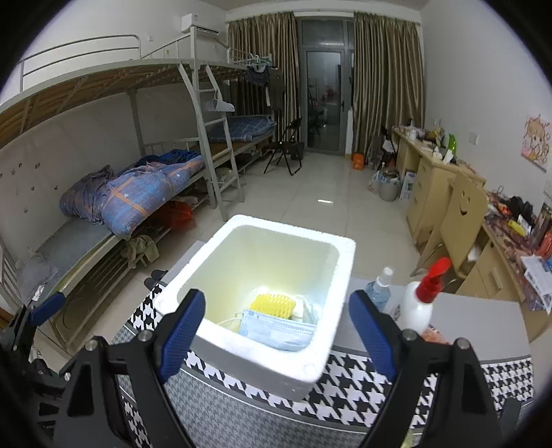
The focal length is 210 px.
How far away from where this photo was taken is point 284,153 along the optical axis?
2778 millimetres

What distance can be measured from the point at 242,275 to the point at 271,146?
2.842 m

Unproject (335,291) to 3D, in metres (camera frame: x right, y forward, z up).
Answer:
(0.056, 0.191, -0.054)

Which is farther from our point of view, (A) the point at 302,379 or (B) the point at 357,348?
(B) the point at 357,348

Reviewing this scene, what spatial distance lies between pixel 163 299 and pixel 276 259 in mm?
161

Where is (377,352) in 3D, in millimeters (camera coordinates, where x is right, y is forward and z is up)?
(43, 73, -51)

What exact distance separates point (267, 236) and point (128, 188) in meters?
1.160

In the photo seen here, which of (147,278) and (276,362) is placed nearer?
(276,362)

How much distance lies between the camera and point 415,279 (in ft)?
4.157

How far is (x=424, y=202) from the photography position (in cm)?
138.6

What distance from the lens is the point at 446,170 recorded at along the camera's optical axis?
1.129m

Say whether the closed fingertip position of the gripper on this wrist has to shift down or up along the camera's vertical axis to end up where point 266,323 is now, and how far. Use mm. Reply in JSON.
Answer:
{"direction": "down", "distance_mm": 70}

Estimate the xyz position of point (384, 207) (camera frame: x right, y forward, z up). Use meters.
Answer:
(1.148, 2.038, 0.286)

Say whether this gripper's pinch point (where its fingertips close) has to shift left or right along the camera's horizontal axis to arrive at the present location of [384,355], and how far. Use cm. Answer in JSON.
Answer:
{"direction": "right", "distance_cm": 4.3}

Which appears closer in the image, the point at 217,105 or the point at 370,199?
the point at 217,105

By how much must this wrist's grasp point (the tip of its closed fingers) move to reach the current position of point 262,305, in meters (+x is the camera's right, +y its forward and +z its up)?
(-0.021, 0.167, -0.067)

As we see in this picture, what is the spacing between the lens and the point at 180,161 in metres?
1.553

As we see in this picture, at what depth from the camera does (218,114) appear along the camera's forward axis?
166.2 cm

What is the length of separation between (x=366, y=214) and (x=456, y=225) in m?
1.154

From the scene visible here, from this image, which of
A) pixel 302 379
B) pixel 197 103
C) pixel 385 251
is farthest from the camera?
pixel 385 251

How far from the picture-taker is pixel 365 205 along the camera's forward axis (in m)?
2.095

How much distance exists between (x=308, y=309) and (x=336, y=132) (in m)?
3.640

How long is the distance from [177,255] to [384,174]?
221.8 centimetres

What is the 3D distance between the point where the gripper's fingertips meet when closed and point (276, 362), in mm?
61

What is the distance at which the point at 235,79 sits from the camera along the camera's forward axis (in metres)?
2.981

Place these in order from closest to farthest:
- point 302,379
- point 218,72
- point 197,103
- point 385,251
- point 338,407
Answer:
point 302,379
point 338,407
point 197,103
point 385,251
point 218,72

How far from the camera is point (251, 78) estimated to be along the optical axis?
2.108 m
